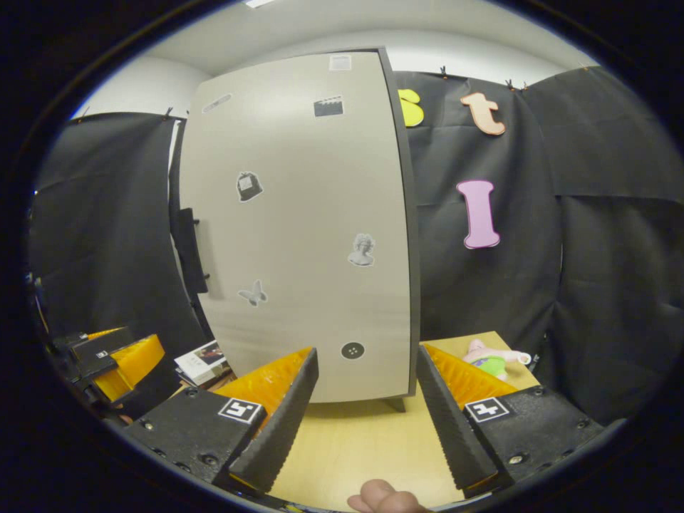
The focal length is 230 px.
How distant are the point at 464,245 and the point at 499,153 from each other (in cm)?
50.4

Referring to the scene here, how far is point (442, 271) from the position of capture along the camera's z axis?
0.827 meters

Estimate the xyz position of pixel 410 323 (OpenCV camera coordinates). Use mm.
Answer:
(117, 133, 370)

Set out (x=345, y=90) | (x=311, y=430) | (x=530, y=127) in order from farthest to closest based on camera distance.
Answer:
(x=530, y=127)
(x=311, y=430)
(x=345, y=90)

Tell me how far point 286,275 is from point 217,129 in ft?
1.050

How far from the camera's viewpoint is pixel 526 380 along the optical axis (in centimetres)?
40.8

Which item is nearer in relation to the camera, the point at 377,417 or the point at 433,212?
the point at 377,417

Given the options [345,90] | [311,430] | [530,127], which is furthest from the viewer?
[530,127]

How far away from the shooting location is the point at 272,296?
353mm

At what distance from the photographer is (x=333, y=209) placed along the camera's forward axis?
0.331 meters

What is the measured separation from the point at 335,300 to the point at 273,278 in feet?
0.345

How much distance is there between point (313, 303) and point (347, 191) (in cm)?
20.2

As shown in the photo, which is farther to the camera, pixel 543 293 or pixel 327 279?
pixel 543 293

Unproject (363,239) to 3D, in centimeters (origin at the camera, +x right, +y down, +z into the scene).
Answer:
(3.1, -3.0, 34.1)

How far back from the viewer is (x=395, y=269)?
352mm

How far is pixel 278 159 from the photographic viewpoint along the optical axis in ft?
1.027

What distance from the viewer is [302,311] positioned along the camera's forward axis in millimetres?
358

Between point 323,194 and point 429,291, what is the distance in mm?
684

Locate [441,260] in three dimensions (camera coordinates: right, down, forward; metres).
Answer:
(0.381, 0.016, 0.824)

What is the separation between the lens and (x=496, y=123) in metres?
0.695

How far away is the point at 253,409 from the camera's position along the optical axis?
0.227 ft

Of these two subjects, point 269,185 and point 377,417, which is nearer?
point 269,185

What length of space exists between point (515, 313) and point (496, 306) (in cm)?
11.8
